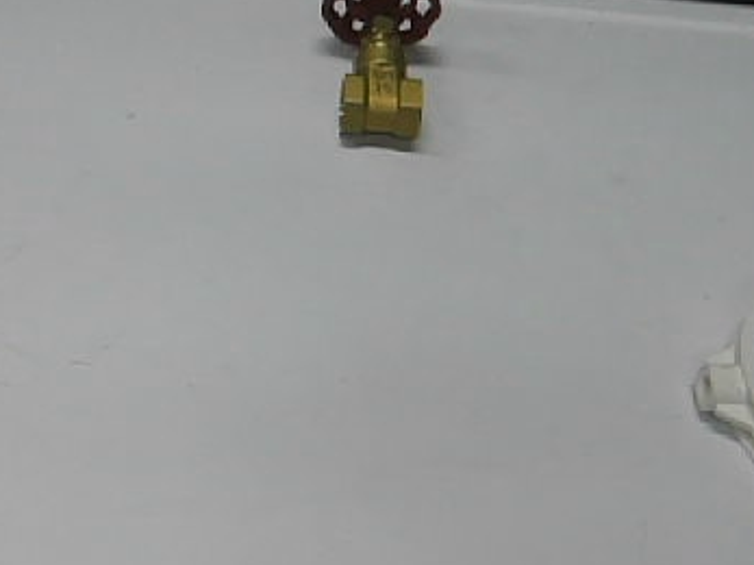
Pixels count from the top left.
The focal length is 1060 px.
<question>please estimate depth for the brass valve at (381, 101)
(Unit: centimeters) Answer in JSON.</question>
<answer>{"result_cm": 45}</answer>
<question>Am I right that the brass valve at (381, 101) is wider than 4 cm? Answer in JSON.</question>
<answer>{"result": false}</answer>
